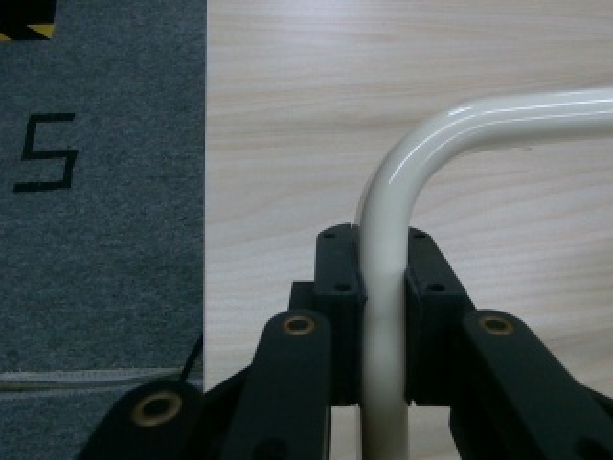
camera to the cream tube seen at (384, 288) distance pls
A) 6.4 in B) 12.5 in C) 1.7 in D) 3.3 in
D)

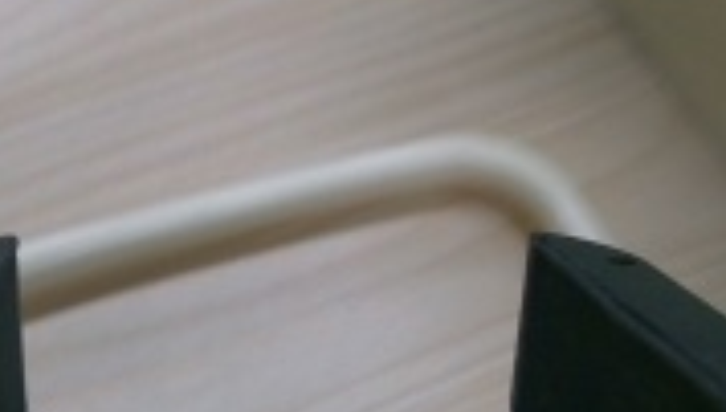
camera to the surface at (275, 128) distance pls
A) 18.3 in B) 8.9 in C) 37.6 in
B)

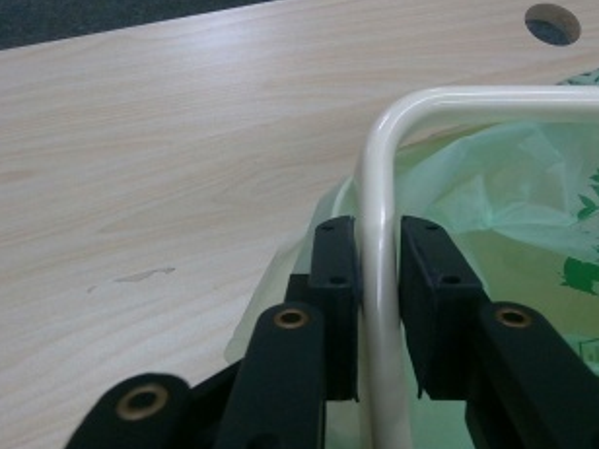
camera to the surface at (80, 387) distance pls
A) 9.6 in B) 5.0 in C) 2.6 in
A)

